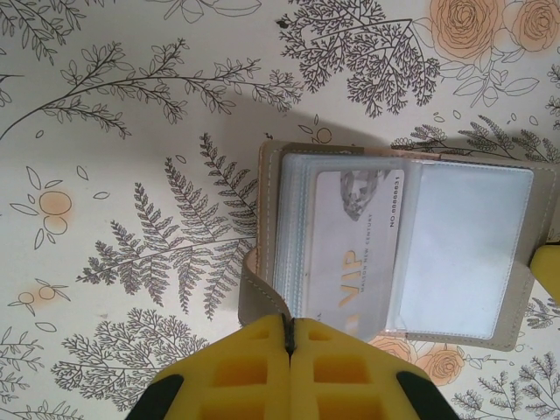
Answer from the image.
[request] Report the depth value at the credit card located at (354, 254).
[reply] Close to 0.154 m.
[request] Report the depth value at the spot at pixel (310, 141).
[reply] Close to 0.164 m.
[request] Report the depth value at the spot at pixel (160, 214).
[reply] Close to 0.159 m.
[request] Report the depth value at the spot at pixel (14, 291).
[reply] Close to 0.154 m.
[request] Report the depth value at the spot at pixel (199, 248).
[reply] Close to 0.166 m.
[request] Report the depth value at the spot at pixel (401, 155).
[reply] Close to 0.166 m.
